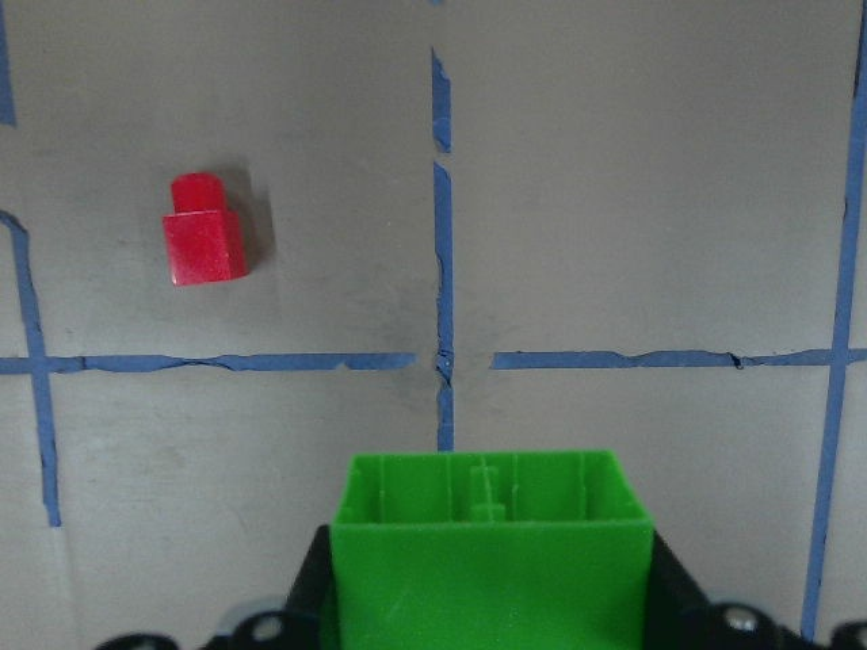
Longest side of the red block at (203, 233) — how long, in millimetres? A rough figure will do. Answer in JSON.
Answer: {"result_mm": 58}
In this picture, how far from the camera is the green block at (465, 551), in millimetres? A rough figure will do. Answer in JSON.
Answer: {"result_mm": 121}
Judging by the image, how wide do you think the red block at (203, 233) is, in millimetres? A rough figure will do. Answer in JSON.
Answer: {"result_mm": 38}
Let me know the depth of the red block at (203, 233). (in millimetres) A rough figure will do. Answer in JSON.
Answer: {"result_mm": 326}
